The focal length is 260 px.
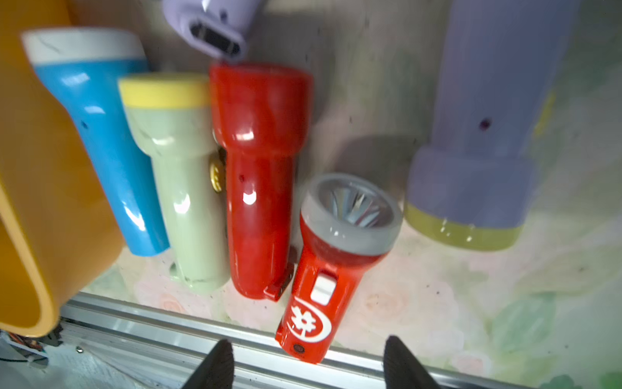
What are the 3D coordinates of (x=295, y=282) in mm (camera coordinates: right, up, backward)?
(-9, -47, -146)

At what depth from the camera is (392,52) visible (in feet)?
0.41

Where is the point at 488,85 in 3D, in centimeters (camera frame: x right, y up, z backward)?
(5.9, 3.4, -9.0)

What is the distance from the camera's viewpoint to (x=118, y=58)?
12.1 centimetres

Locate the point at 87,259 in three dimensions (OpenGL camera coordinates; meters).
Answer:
(-0.142, -0.039, -0.157)

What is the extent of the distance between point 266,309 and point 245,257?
82 millimetres

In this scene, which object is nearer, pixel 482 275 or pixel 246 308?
pixel 482 275

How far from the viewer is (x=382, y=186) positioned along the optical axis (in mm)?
148

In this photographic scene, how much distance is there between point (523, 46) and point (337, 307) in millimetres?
126

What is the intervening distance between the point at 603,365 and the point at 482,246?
139mm

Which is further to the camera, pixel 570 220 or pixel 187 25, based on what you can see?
pixel 570 220

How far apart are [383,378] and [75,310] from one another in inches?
12.75

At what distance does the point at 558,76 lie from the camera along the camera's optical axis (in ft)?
0.38

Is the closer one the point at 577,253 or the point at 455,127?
the point at 455,127

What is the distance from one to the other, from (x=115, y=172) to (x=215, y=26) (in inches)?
3.61

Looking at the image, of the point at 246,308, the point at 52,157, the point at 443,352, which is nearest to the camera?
the point at 52,157

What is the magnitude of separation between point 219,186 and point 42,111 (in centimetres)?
9.3

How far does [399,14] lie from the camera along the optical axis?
4.69 inches

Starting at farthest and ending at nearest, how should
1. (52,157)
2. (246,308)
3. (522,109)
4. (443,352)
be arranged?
(246,308) → (443,352) → (52,157) → (522,109)

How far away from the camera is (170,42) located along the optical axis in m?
0.15

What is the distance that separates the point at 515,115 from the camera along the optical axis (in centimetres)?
9.0

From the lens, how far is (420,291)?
0.17 meters

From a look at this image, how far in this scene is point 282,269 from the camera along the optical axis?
0.15 m
